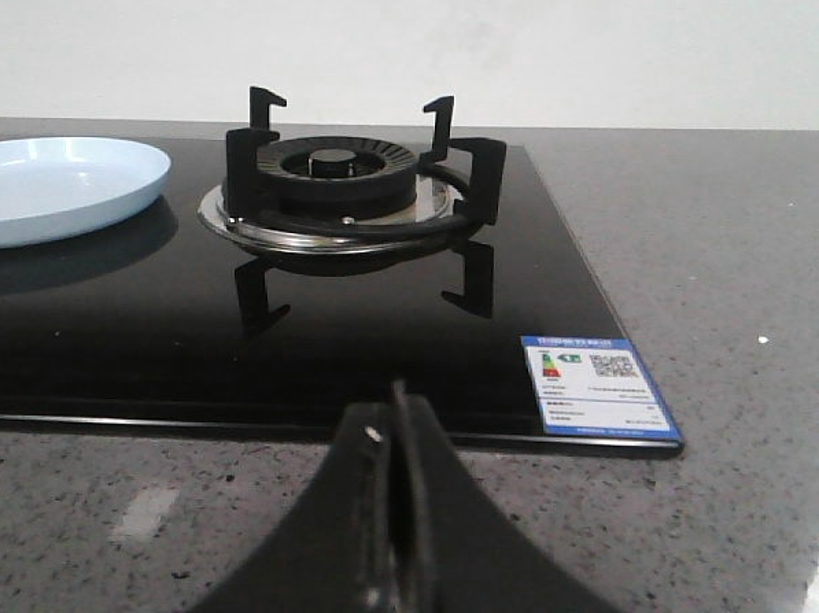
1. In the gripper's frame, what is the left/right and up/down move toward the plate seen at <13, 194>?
left: 0.249 metres, down: 0.043 metres
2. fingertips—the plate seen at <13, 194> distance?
0.428 metres
